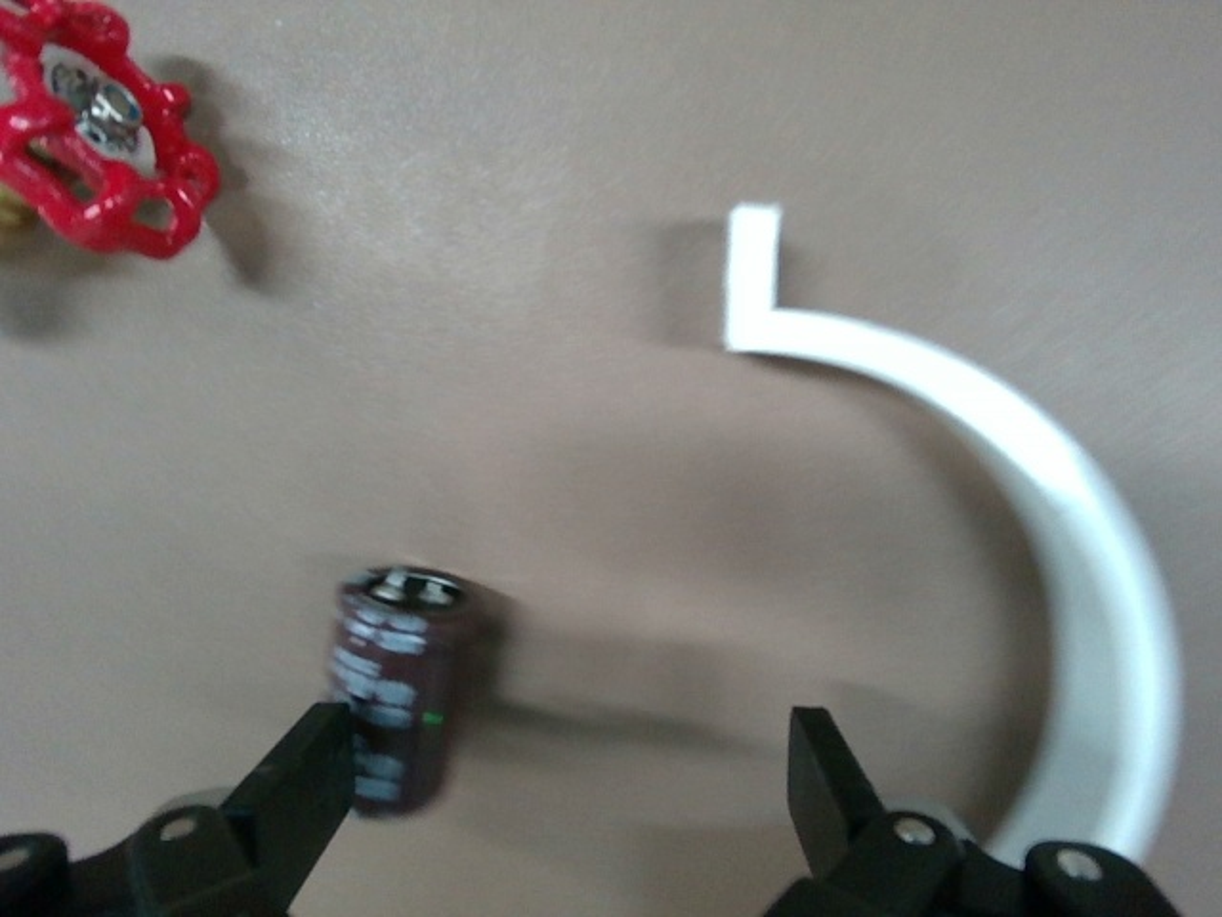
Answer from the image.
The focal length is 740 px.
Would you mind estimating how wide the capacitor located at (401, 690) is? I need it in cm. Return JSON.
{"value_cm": 2.6}
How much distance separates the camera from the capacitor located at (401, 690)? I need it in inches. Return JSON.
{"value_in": 5.6}
